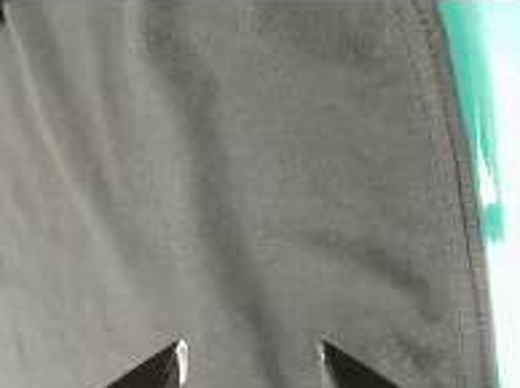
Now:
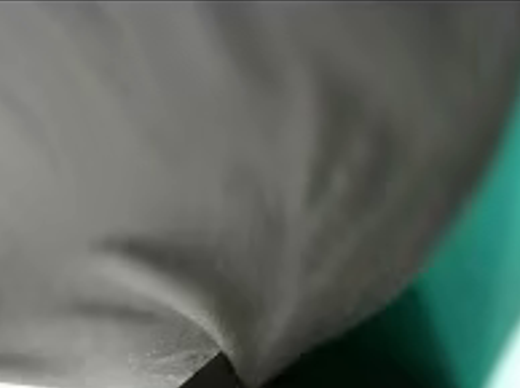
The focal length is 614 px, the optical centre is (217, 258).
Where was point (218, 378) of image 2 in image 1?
on the gripper
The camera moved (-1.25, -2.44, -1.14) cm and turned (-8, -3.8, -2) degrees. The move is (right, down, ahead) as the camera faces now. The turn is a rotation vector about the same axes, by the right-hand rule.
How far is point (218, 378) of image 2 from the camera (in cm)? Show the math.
In image 1: it moves with the camera, so can't triangulate
Depth by eye ≈ 13.7 cm
